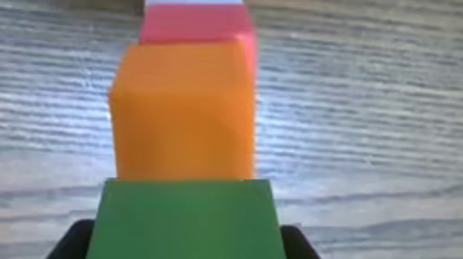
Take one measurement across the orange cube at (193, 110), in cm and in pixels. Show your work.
True span ≈ 2.6 cm
Endpoints: (111, 113), (253, 109)
Span in the image = √((253 − 111)² + (113 − 109)²) = 142 px
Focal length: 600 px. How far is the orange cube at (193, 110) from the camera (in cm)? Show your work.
Depth = focal length × true span / span in the image = 600 × 2.6 / 142 = 11.0 cm
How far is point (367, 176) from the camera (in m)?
0.199
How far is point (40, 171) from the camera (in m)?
0.200
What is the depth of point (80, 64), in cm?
18.7
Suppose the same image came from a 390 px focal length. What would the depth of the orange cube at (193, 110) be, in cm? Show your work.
Depth = focal length × true span / span in the image = 390 × 2.6 / 142 = 7.1 cm
